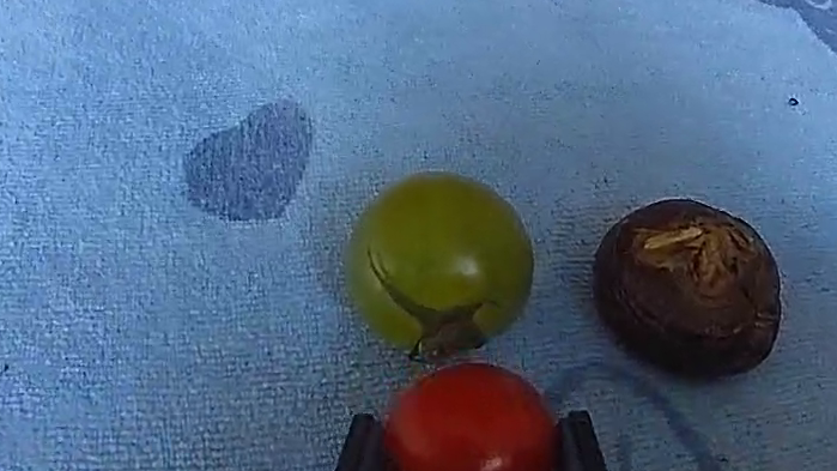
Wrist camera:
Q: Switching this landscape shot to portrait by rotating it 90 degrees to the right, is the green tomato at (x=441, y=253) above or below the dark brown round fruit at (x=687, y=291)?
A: above
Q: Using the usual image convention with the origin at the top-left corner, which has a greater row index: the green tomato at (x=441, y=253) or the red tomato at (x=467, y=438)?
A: the red tomato
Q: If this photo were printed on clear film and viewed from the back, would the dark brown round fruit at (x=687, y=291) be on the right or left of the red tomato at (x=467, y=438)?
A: left
